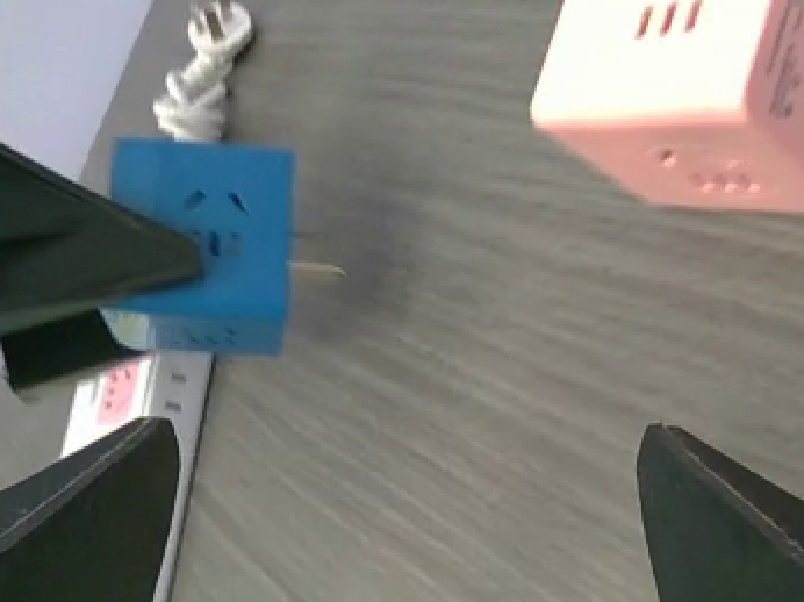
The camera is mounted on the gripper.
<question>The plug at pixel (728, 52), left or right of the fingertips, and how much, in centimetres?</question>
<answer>Just about 6.4 centimetres right.</answer>
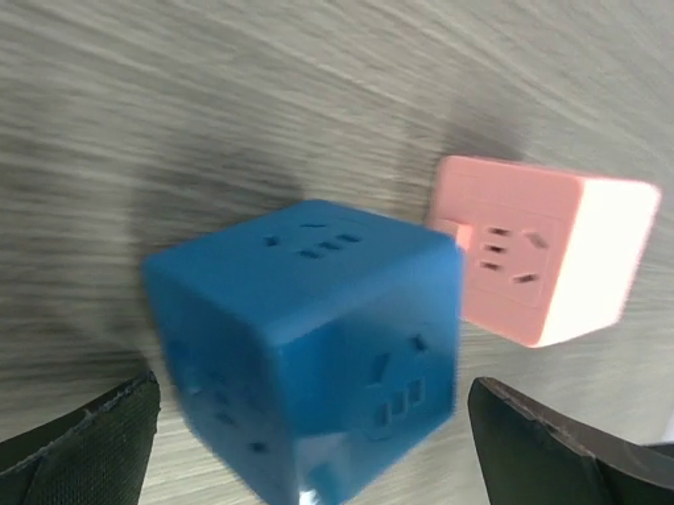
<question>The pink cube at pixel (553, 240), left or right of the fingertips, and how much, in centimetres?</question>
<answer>Just about 7.8 centimetres right.</answer>
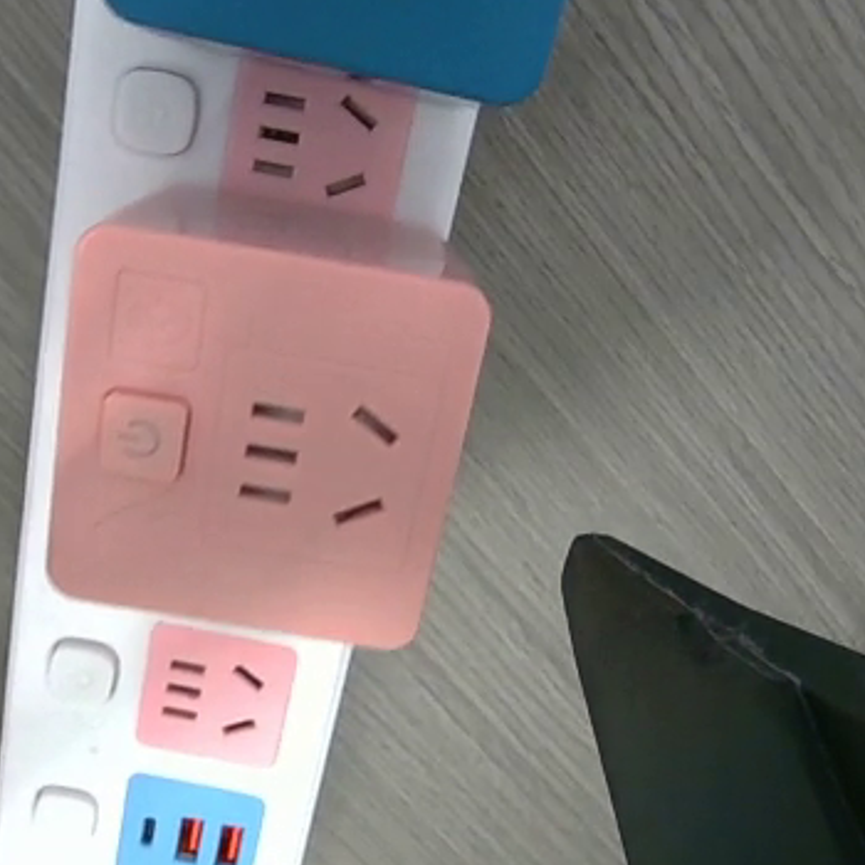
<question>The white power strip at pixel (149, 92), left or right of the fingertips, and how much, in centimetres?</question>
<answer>Just about 2.5 centimetres left.</answer>
